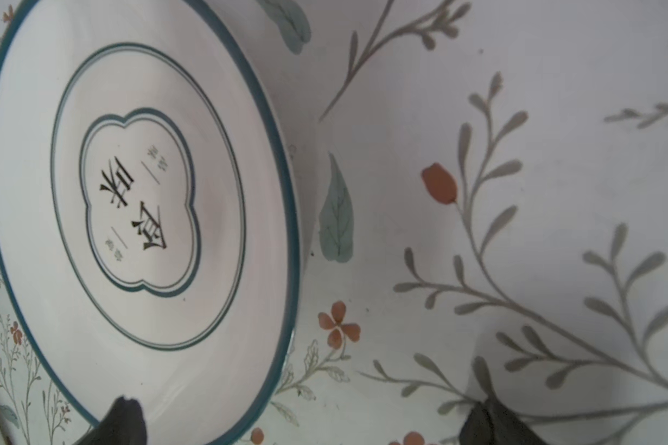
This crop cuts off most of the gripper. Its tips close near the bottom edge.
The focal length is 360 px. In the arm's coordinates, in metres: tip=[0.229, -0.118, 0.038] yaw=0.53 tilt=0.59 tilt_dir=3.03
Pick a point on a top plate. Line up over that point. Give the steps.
Top plate: at (141, 199)
Spot straight below the gripper: (355, 373)
Offset right in the image ≈ -0.096 m
Offset up in the image ≈ 0.050 m
Image right, in the arm's axes = (cos(yaw), sin(yaw)) = (cos(0.53), sin(0.53)) = (0.863, 0.506)
Image up, in the arm's axes = (-sin(yaw), cos(yaw)) = (-0.506, 0.863)
Move = offset right × image right + offset up × image up = -0.096 × (0.863, 0.506) + 0.050 × (-0.506, 0.863) = (-0.108, -0.005) m
New position = tip + move = (0.229, -0.118) + (-0.108, -0.005) = (0.121, -0.123) m
Length of the move = √((-0.108)² + (-0.005)²) = 0.108 m
Already lined up (within 0.02 m)? 0.108 ≥ 0.02, so no
